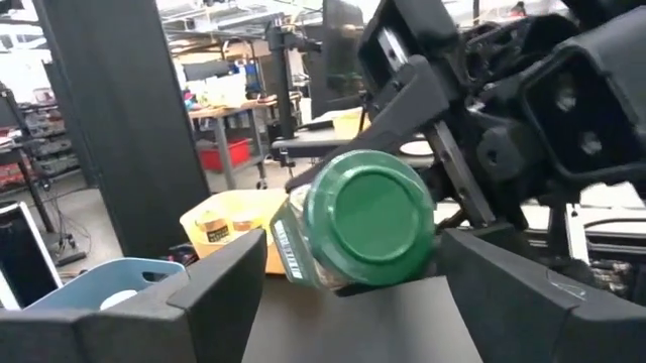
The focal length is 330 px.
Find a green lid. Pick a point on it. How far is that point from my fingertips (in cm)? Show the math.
Where the fingertips would meet: pixel (356, 241), depth ~ 11.0 cm
Green lid: pixel (368, 203), depth ~ 11.1 cm
Forward = object depth - fingertip depth = 11.1 - 11.0 = 0.1 cm
Right of the fingertips ~ 0.5 cm
Down from the fingertips ~ -1.3 cm
Total distance = sqrt(forward**2 + right**2 + down**2) = sqrt(0.1**2 + 0.5**2 + (-1.3)**2) = 1.4 cm
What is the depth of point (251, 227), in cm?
67.6
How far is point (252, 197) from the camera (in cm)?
80.8
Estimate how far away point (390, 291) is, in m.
0.576
